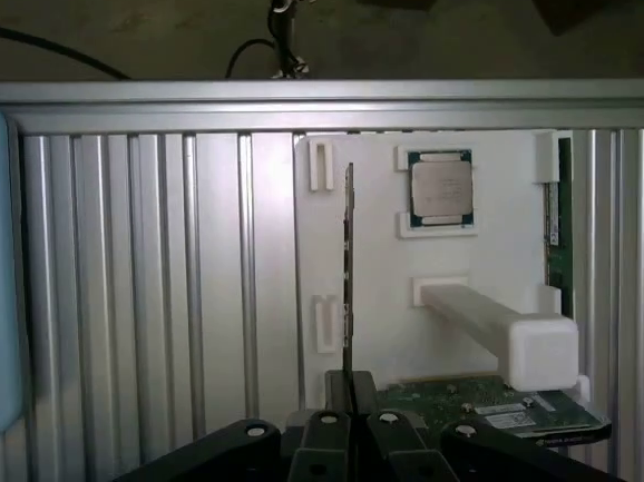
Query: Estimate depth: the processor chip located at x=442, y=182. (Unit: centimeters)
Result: 30.4 centimeters
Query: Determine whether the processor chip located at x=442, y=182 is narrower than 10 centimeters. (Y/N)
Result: Y
